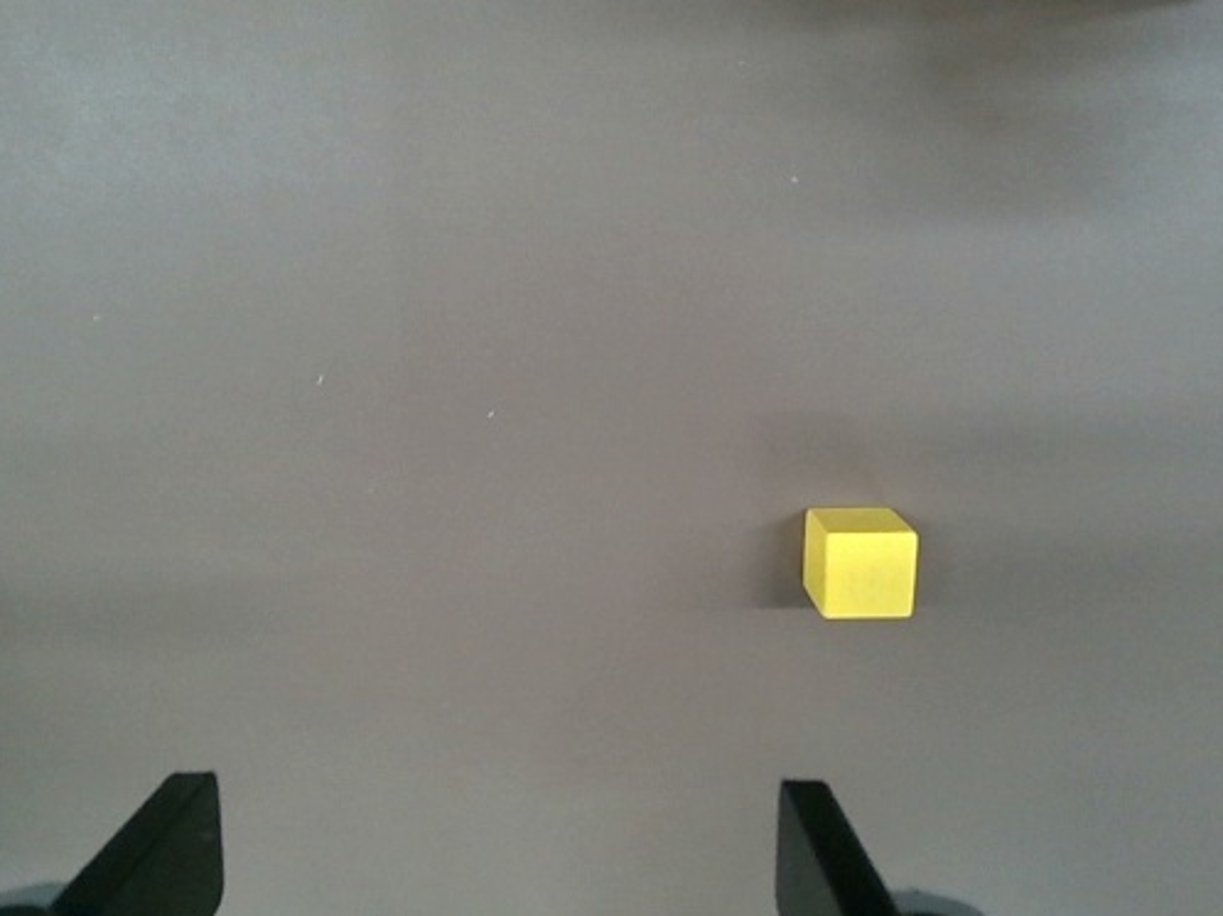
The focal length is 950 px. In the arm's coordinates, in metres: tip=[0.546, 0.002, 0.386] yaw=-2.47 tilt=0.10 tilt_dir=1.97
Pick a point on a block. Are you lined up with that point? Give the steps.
Block: pixel (860, 566)
Where the gripper would land: (562, 420)
Gap right in the image ~ 0.161 m
Gap up in the image ~ -0.073 m
Image right, in the arm's axes = (cos(yaw), sin(yaw)) = (cos(-2.47), sin(-2.47)) = (-0.783, -0.622)
Image up, in the arm's axes = (-sin(yaw), cos(yaw)) = (0.622, -0.783)
Move = gap right * image right + gap up * image up = 0.161 * (-0.783, -0.622) + (-0.073) * (0.622, -0.783) = (-0.171, -0.043) m
Goal = tip + move = (0.546, 0.002) + (-0.171, -0.043) = (0.375, -0.041) m
Distance to move = sqrt((-0.171)**2 + (-0.043)**2) = 0.176 m
Lined up (within 0.02 m)? 0.176 >= 0.02, so no
